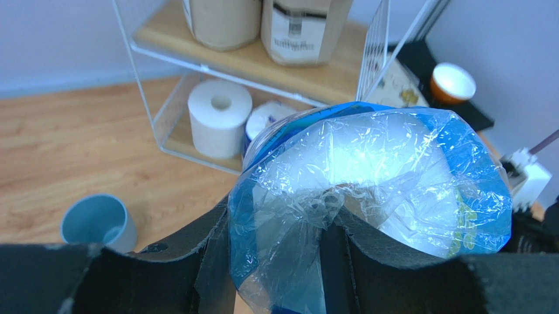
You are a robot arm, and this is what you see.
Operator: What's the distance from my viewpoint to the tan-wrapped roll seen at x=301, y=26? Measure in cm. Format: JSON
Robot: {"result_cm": 31.3}
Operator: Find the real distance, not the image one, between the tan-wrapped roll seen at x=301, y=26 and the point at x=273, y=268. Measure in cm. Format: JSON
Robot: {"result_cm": 27.6}
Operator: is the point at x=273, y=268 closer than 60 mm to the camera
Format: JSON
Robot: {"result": false}
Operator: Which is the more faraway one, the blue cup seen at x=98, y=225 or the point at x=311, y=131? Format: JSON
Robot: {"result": "blue cup seen at x=98, y=225"}
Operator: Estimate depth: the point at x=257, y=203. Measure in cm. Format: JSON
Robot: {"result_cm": 11.6}
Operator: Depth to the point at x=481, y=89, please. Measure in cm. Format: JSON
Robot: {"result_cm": 77.8}
